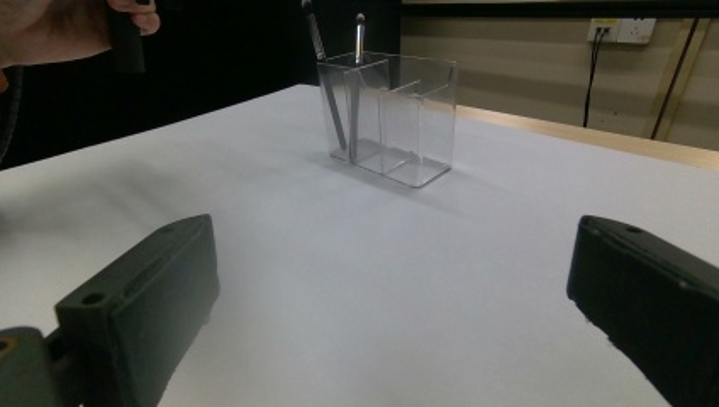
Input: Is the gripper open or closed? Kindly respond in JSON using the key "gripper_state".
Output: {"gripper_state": "open"}
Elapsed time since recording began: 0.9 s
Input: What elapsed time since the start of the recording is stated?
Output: 0.9 s
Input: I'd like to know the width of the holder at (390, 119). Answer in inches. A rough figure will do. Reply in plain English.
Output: About 5 in.
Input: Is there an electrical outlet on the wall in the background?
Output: Yes, an electrical outlet is visible on the wall.
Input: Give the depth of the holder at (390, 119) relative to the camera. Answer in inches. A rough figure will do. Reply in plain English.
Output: About 12 in.
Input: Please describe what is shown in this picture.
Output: Two dark gripper fingers extend over a white tabletop on which stands a clear compartmented holder containing slender brush-like items, with part of a person's hand visible at the upper left.
